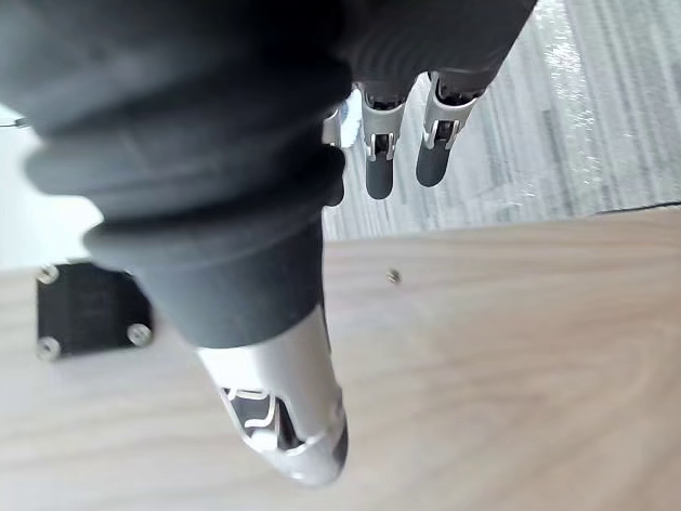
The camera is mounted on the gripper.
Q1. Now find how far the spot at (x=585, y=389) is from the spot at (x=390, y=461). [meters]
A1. Roughly 0.188 m in a straight line.

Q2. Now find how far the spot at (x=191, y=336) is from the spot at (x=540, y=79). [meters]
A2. Roughly 0.897 m in a straight line.

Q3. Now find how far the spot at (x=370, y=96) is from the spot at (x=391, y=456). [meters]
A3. Roughly 0.191 m in a straight line.

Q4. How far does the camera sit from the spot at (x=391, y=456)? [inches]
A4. Maybe 7.4 in.

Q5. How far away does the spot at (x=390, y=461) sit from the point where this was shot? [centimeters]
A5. Around 18.8 cm.

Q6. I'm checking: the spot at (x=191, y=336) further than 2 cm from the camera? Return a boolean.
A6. True

